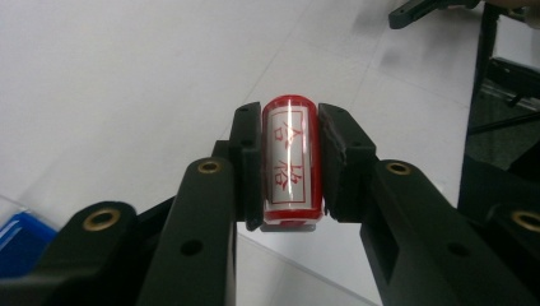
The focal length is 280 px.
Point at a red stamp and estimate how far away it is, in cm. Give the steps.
Location: (291, 158)
Edges: (291, 94), (291, 230)
Apparent span = 230 − 94 = 136 px
Actual span ≈ 5.2 cm
Distance = focal length × actual span ÷ apparent span = 280 × 5.2 ÷ 136 = 10.7 cm
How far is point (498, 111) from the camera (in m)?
1.106
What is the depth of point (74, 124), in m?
0.233
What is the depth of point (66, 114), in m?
0.237
